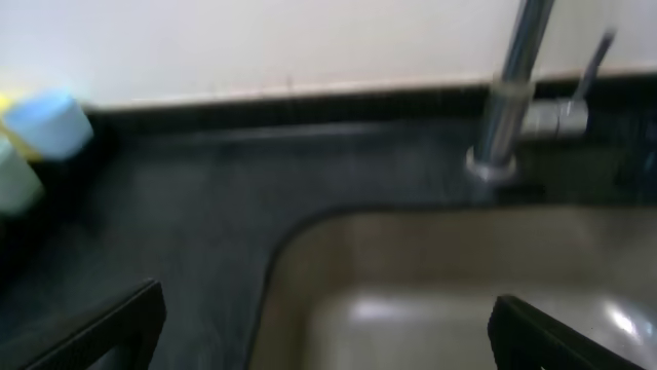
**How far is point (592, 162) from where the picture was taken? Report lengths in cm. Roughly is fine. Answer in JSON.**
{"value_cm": 35}

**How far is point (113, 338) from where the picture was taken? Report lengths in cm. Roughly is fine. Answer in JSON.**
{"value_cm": 7}

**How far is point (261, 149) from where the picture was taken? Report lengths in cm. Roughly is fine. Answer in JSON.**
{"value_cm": 42}

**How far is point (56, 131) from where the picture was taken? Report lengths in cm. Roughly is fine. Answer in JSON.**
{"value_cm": 38}

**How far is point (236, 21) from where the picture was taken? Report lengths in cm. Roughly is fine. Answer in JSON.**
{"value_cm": 36}

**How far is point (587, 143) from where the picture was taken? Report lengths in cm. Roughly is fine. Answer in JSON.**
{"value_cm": 37}

